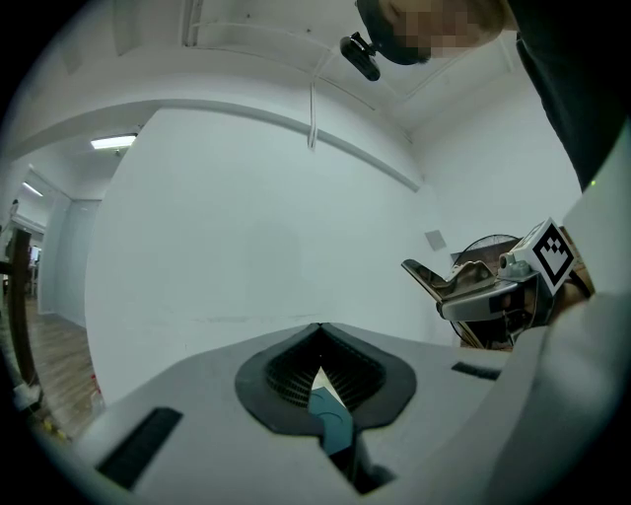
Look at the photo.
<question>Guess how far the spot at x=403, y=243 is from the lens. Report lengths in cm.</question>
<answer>105.8 cm</answer>
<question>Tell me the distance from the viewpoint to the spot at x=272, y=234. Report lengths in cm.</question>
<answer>62.4 cm</answer>
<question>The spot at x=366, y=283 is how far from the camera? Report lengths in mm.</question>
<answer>808 mm</answer>
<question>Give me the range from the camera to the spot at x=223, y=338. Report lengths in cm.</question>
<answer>45.9 cm</answer>
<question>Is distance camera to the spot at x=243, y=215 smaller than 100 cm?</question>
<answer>Yes</answer>
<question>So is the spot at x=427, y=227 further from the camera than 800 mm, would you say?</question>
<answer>Yes</answer>
